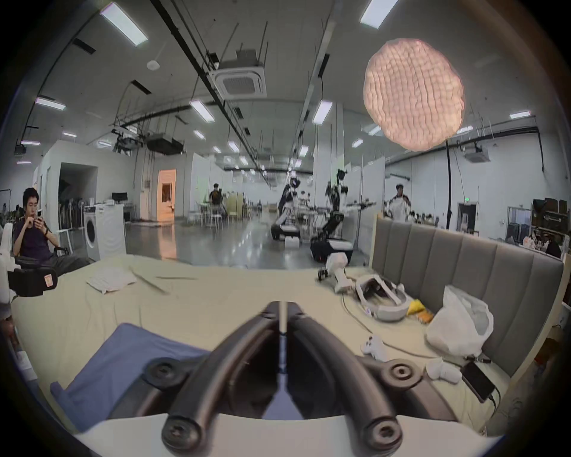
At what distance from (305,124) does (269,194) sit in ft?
10.94

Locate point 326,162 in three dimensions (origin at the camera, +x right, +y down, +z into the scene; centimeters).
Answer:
(147.9, -237.9, 576.0)

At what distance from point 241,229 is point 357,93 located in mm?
5895

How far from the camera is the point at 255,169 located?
7.04 meters

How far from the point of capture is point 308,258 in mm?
2872

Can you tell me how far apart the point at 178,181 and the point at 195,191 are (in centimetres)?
89.4

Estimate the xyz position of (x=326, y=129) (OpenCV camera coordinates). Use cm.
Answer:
(155.1, -372.5, 555.6)

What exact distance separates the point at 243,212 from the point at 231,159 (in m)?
2.65

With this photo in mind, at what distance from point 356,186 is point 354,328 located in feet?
11.71

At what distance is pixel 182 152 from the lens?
19.454 ft

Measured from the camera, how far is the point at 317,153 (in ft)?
18.72

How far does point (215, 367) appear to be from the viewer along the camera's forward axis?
4.6 centimetres

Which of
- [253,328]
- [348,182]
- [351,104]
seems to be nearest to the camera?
[253,328]

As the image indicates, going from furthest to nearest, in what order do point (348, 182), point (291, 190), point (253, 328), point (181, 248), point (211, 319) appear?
point (291, 190) > point (348, 182) > point (181, 248) > point (211, 319) > point (253, 328)

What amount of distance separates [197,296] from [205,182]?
7301mm

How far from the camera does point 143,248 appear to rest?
256.8cm

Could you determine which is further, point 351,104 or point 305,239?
point 351,104

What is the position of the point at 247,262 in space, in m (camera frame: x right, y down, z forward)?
(-0.580, 0.516, 2.532)

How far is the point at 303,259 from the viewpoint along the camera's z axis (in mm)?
2788

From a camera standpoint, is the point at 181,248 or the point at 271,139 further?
the point at 271,139

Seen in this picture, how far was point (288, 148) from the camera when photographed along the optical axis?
24.277 ft

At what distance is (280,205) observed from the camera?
173.54 inches

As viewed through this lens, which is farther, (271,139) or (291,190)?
(271,139)
